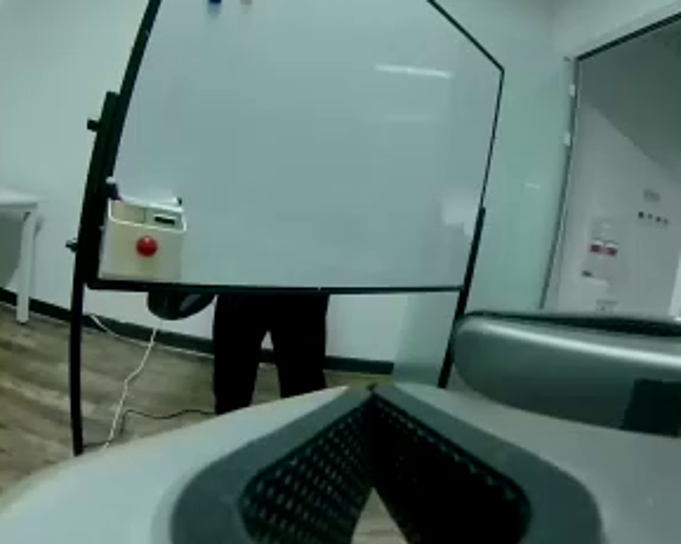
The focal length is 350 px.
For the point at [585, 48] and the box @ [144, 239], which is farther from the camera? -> the point at [585, 48]
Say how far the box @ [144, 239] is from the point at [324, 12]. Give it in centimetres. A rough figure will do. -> 61 cm
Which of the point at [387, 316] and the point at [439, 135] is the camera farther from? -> the point at [387, 316]
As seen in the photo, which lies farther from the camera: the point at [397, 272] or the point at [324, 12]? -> the point at [397, 272]
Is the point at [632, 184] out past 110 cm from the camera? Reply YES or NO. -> YES
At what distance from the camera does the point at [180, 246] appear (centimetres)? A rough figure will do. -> 54 cm
